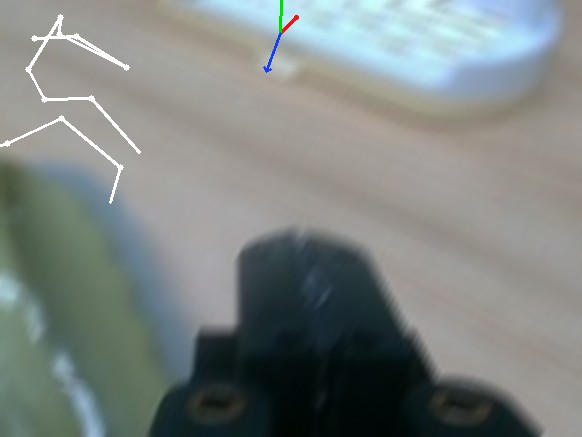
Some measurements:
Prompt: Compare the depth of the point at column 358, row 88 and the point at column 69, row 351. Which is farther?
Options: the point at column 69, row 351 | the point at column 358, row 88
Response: the point at column 358, row 88

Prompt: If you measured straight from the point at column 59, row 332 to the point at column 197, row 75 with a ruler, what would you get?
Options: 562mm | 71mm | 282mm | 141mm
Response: 141mm

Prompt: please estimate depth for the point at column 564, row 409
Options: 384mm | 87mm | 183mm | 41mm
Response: 183mm

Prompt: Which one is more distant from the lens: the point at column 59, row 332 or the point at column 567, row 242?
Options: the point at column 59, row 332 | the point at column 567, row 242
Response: the point at column 567, row 242

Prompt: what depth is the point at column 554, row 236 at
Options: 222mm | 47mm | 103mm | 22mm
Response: 222mm

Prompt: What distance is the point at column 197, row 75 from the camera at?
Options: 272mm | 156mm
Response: 272mm

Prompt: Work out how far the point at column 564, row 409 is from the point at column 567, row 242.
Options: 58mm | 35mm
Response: 58mm

